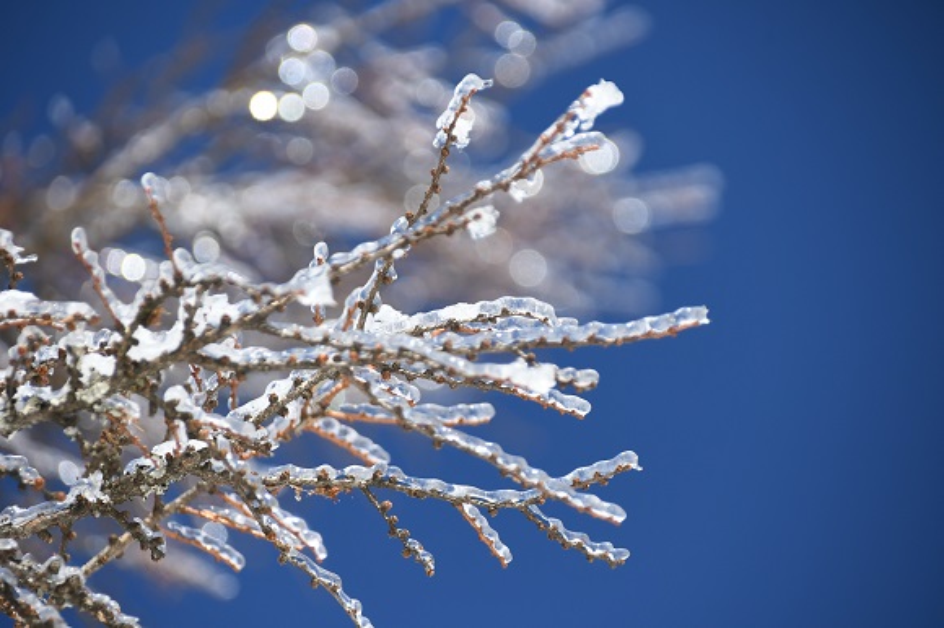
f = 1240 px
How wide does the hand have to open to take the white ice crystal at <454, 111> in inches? 0.6 inches
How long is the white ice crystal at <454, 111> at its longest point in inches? 1.5 inches
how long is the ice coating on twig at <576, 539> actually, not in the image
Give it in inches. 2.1 inches
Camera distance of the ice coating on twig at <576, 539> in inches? 23.7 inches
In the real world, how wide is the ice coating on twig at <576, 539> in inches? 0.3 inches
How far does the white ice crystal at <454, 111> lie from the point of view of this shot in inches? 23.1 inches
